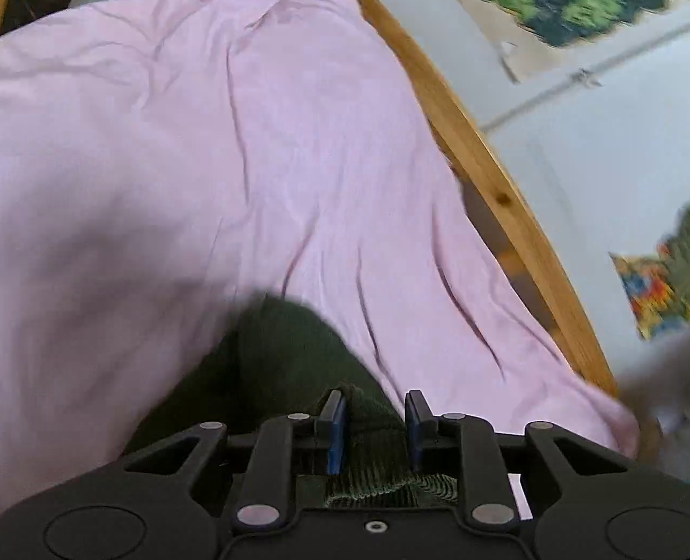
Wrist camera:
Input: Depth ordering question: the spot at x=58, y=322 in front of the spot at x=670, y=455 relative to the camera? (yes/no)
Output: yes
Input: In three-dimensional space, how far apart are the spot at x=95, y=99 and the spot at x=183, y=401? (Unit: inches)
Output: 9 inches
Input: depth of the spot at x=261, y=471
(Unit: inches)
Output: 3 inches
